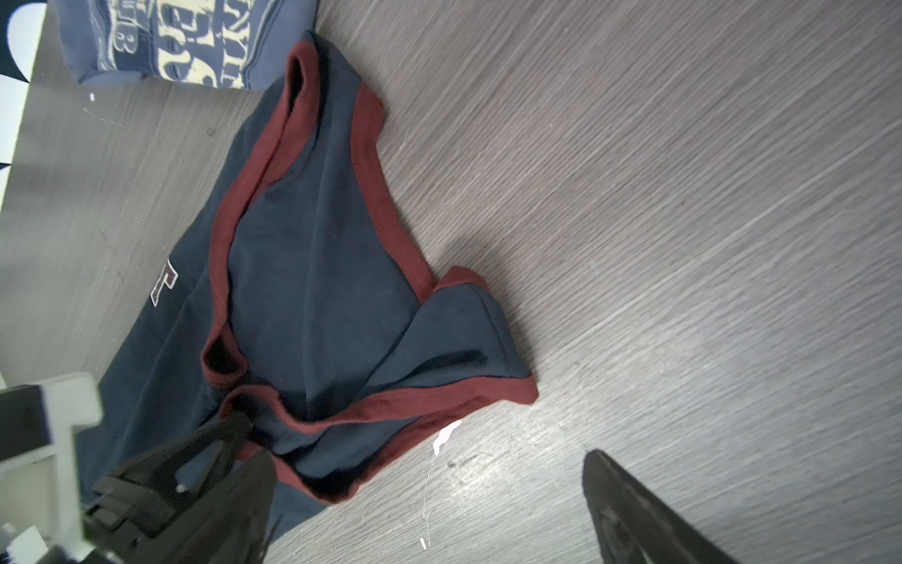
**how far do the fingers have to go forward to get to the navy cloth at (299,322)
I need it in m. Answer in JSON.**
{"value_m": 0.154}

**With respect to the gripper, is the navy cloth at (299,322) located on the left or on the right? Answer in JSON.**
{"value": "left"}

